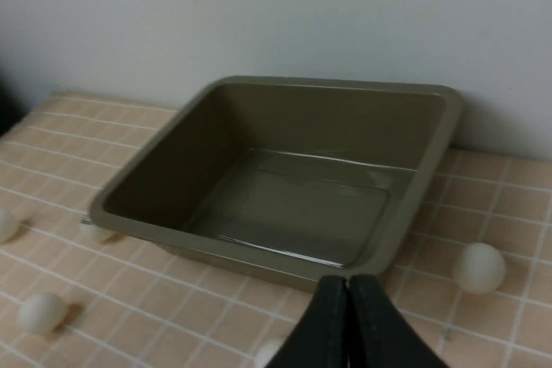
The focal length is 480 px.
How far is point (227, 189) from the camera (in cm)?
56.4
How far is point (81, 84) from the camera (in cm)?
82.5
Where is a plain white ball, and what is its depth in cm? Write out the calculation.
Pixel: (44, 309)
Endpoints: (27, 298), (56, 327)
Span in pixels = sqrt((56 - 27)^2 + (327 - 298)^2) = 41 px
Physical span ≈ 4.3 cm
Distance from the camera = focal length * physical span / span in pixels = 480 * 4.3 / 41 = 50.3 cm
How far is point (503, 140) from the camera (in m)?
0.47
